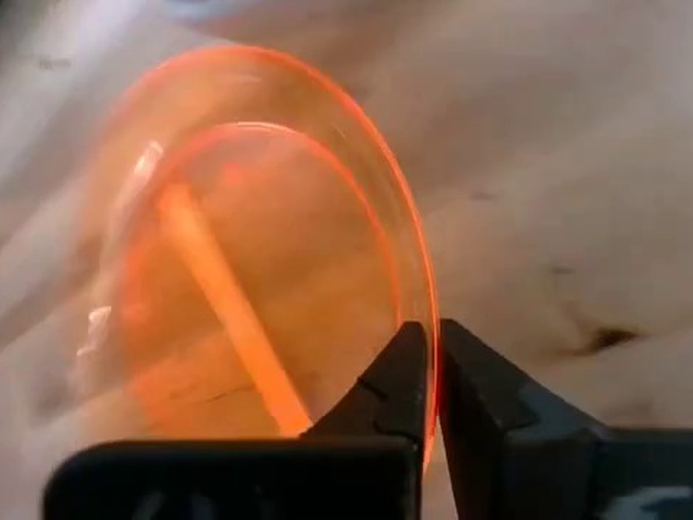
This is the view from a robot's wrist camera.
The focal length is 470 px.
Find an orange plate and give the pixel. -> column 262, row 260
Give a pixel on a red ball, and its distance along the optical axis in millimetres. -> I can't tell, because I don't see any red ball.
